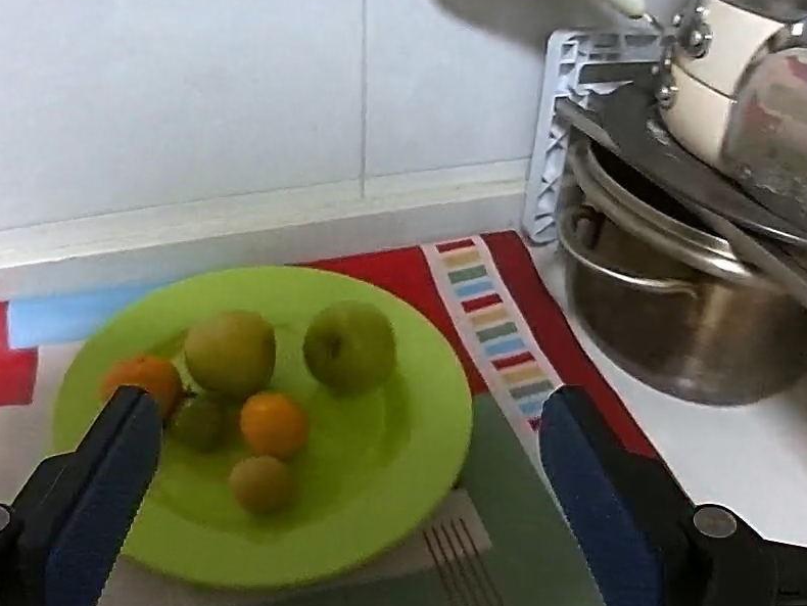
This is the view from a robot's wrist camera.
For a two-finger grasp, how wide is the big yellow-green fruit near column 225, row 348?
~4.8 cm
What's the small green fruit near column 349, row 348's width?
~4.7 cm
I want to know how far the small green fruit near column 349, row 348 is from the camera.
~31.1 cm
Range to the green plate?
~29.7 cm
